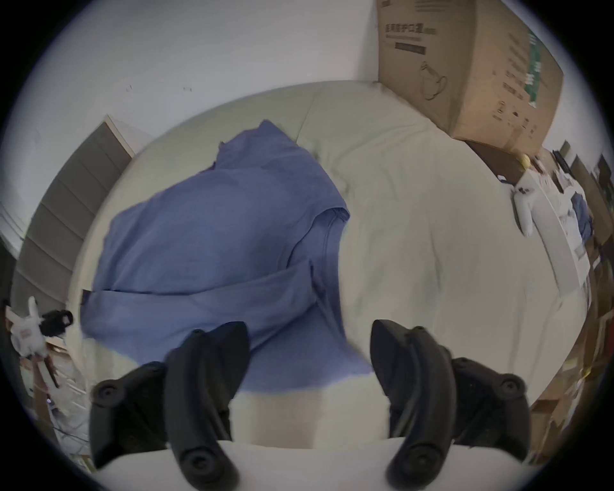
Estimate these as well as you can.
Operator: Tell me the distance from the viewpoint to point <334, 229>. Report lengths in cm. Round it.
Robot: About 22 cm from the camera.
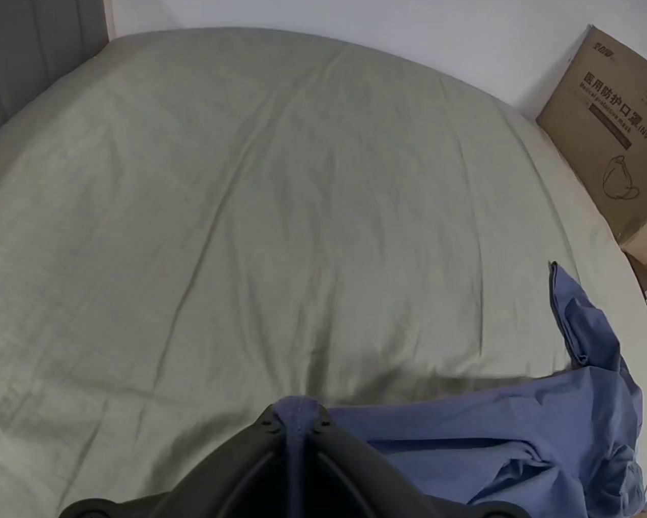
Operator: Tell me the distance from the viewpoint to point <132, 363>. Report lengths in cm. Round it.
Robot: About 16 cm from the camera.
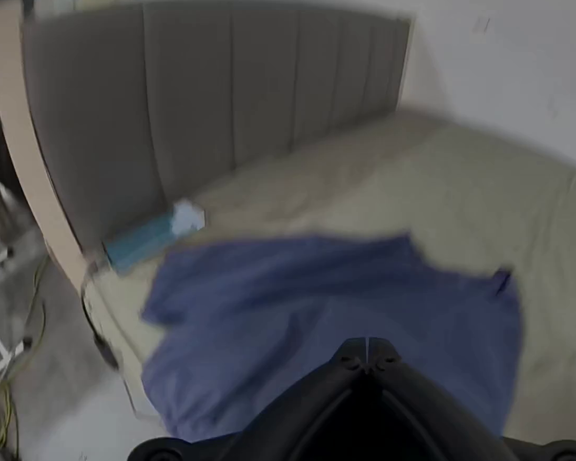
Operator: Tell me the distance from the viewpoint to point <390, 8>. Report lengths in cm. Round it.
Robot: About 90 cm from the camera.
